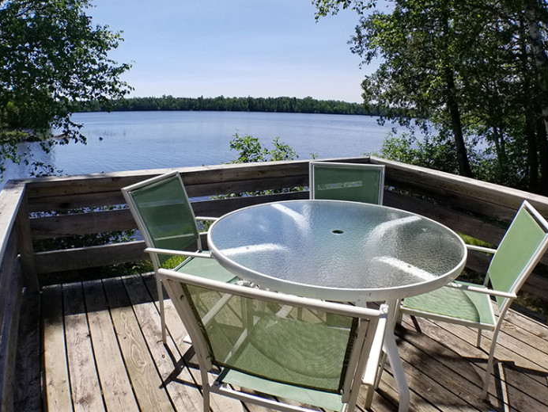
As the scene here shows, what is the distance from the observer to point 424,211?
3325 mm

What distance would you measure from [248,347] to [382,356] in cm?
94

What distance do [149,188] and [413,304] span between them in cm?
150

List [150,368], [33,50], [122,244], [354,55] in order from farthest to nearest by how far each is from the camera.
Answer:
[354,55], [33,50], [122,244], [150,368]

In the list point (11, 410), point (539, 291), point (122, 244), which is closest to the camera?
point (11, 410)

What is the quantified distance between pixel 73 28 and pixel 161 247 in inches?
220

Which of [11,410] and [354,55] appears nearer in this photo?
[11,410]

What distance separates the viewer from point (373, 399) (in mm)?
1824

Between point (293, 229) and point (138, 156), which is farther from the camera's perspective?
point (138, 156)

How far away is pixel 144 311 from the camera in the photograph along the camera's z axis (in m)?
2.57

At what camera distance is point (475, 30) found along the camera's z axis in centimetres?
815

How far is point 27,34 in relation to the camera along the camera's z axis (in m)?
5.77

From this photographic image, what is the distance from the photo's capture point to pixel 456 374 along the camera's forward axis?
2.00 meters

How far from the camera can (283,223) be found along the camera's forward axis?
208 centimetres

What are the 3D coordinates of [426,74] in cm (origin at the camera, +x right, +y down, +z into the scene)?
(409, -353, 1067)

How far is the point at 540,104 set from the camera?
7.69m

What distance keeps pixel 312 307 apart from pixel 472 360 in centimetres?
162

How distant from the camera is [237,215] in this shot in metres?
2.18

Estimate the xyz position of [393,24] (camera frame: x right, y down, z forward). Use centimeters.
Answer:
(274, -417, 914)

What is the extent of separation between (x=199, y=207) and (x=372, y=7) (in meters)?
8.62

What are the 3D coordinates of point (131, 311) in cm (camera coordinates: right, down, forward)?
(-91, 68, 257)

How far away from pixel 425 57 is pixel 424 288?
10597 mm

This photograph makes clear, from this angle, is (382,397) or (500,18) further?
(500,18)
